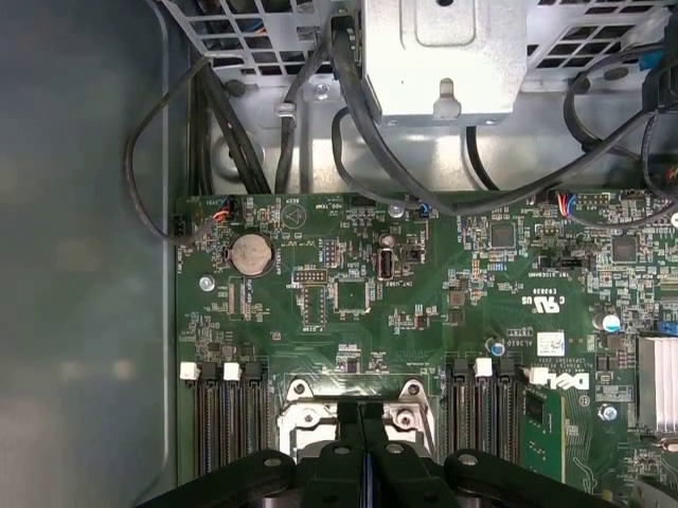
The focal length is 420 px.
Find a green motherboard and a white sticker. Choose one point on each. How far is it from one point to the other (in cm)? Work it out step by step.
Green motherboard: pixel (519, 311), depth ≈ 20.3 cm
White sticker: pixel (549, 341), depth ≈ 20.2 cm
Gap in the image plane ≈ 2.0 cm
Depth gap = 20.3 − 20.2 = 0.1 cm
Straight-line distance = √(gap in the image plane² + depth gap²) = √(2.0² + 0.1²) = 2.0 cm
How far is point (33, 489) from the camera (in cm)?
12.1
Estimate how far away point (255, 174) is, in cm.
22.0
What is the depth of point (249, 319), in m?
0.209
